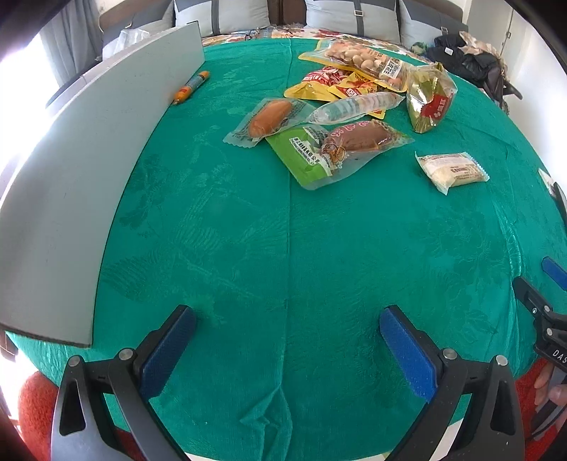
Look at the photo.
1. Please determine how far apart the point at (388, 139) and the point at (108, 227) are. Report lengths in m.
about 0.245 m
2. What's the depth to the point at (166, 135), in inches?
about 7.4 in
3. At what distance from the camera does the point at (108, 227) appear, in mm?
about 138 mm
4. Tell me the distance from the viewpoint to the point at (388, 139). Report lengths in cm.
about 15.2 cm
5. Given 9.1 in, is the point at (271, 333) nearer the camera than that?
yes
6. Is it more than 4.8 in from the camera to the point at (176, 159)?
yes
